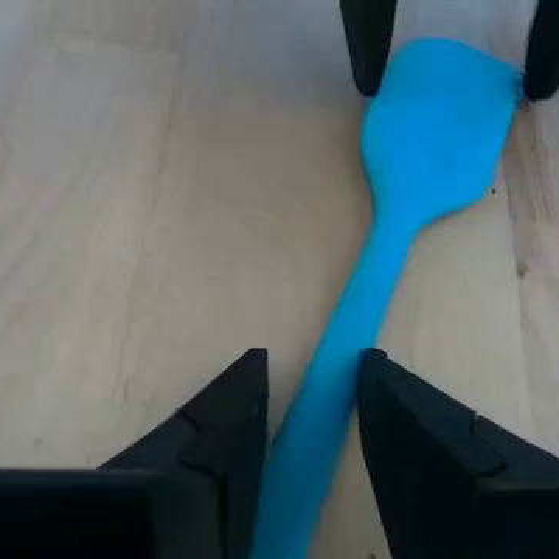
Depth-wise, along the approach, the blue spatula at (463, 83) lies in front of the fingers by 5.1 cm.
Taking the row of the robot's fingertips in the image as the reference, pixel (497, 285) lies above it.
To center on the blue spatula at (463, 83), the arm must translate right.
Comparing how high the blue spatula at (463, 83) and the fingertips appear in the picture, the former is higher.
